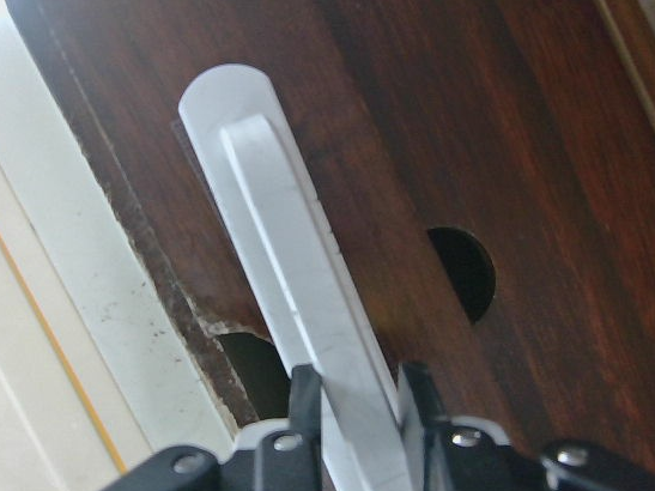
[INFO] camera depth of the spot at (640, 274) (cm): 20.3
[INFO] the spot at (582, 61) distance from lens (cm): 20.0
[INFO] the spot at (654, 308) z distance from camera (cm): 20.4
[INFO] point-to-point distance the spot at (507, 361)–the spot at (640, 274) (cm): 5.8
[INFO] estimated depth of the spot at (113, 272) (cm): 19.1
